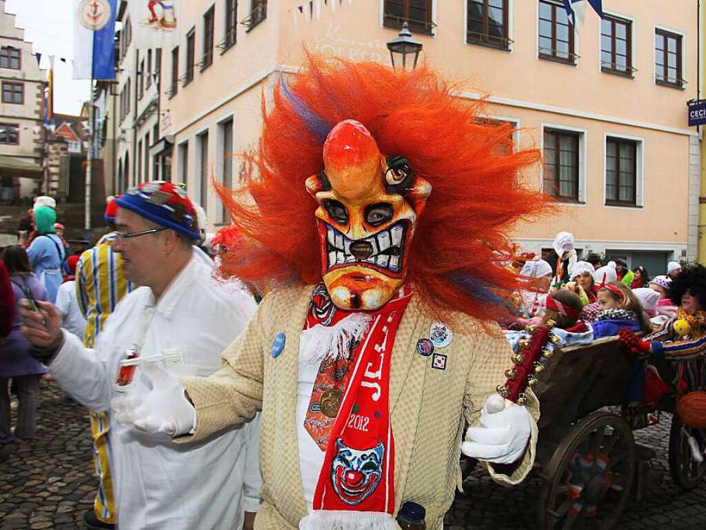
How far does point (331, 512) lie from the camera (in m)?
1.60

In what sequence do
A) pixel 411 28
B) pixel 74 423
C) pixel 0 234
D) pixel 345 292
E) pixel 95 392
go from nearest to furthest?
pixel 345 292
pixel 95 392
pixel 74 423
pixel 411 28
pixel 0 234

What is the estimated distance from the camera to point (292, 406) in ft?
5.62

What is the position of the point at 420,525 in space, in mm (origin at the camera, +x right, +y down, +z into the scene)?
(173, 664, 1622)

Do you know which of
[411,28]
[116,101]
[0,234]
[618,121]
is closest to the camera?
[411,28]

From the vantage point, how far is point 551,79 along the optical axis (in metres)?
12.7

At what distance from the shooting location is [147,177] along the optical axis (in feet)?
67.1

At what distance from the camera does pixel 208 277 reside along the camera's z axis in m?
2.40

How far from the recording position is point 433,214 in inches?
73.7

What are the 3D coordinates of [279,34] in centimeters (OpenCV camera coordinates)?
(-114, -359, 991)

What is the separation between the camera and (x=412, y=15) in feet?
35.6

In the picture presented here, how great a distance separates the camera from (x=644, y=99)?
14070 millimetres

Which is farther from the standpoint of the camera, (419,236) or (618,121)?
(618,121)

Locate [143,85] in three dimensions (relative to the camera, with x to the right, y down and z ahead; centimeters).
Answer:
(-690, -588, 2092)

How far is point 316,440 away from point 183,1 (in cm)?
1586

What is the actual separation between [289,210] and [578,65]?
12620 millimetres

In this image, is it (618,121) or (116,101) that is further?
(116,101)

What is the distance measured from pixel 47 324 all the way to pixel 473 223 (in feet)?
4.53

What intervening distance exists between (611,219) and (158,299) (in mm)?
12802

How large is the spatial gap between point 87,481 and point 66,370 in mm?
2448

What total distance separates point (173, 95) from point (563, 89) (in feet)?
30.9

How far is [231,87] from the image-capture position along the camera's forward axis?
12141mm

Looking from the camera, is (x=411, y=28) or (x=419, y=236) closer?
(x=419, y=236)
